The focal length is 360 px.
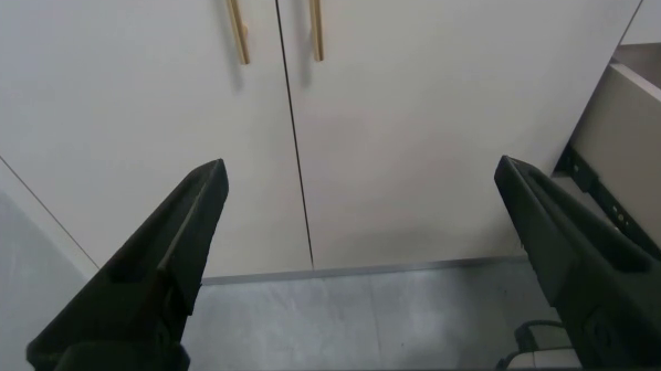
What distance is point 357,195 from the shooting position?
579 millimetres

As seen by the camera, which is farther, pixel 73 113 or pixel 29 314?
pixel 29 314

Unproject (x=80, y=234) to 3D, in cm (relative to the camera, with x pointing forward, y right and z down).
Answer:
(58.3, -40.3, 7.9)

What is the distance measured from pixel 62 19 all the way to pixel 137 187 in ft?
0.767

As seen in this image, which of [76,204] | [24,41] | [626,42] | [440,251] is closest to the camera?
[24,41]

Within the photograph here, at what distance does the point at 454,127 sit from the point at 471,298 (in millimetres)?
455

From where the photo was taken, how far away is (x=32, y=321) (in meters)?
0.544

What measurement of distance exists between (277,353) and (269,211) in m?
0.324

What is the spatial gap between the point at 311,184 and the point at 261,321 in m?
0.378

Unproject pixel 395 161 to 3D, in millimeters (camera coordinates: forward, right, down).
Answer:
(534, 95, -35)

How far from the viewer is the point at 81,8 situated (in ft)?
1.173

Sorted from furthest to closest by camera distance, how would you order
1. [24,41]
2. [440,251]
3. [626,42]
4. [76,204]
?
[440,251], [76,204], [626,42], [24,41]

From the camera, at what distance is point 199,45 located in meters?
0.393

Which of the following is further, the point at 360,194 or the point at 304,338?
the point at 304,338

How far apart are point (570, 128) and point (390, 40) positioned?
0.314 meters

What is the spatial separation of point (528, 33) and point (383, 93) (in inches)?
7.09

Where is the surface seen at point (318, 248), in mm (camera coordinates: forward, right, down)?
(673, -22, 118)

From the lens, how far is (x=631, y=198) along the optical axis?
453mm

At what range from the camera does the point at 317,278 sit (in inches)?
32.60

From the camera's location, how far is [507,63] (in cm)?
43.8

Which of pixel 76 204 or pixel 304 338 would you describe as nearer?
pixel 76 204

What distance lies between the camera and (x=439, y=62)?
42.9 centimetres

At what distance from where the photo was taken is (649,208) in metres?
0.429
